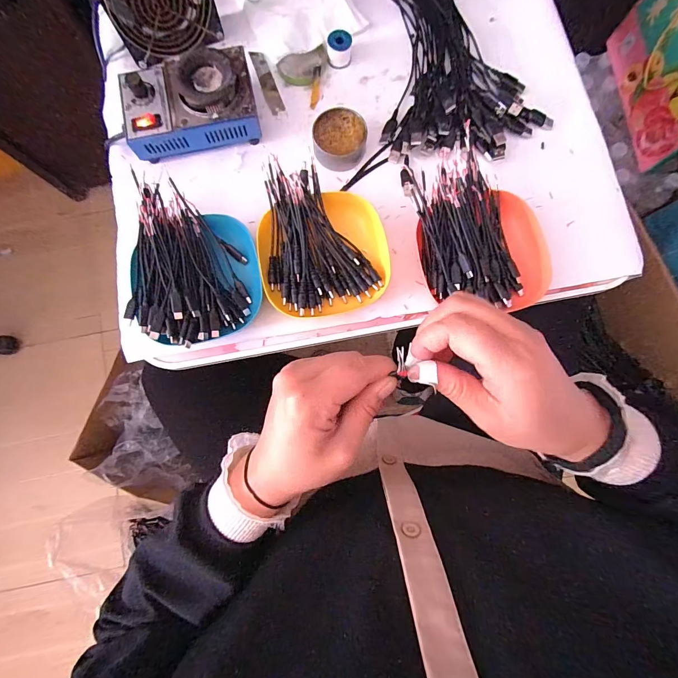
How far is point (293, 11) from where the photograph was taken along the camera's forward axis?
1.458 ft

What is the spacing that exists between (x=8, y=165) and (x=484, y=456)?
1.337m

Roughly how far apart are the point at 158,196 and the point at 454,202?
1.038 ft

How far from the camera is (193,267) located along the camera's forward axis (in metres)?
0.368

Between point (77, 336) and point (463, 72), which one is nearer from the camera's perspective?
point (463, 72)

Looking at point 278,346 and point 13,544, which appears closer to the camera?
point 278,346

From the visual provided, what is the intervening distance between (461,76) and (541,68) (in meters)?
0.102

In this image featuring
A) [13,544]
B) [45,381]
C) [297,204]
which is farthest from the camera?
[45,381]

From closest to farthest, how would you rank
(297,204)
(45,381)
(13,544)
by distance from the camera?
1. (297,204)
2. (13,544)
3. (45,381)

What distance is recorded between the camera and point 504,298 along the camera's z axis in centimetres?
36.5

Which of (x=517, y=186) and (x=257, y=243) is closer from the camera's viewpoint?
(x=257, y=243)

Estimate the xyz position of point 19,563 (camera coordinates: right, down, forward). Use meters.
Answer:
(-0.844, 0.594, 0.881)

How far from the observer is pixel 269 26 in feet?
1.460

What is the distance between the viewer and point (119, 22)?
1.284 feet

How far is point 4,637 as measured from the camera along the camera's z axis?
790mm

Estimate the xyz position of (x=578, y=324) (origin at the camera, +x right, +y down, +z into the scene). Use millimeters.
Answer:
(437, -25, 631)

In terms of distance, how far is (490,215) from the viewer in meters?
0.385

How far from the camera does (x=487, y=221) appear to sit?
38.3 cm

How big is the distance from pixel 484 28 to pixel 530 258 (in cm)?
31.7

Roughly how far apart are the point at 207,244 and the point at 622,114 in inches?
36.66

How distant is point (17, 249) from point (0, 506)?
0.725 m

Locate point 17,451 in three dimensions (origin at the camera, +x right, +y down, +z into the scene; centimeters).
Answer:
(-92.3, 32.4, 96.1)

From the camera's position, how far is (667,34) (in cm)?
63.3
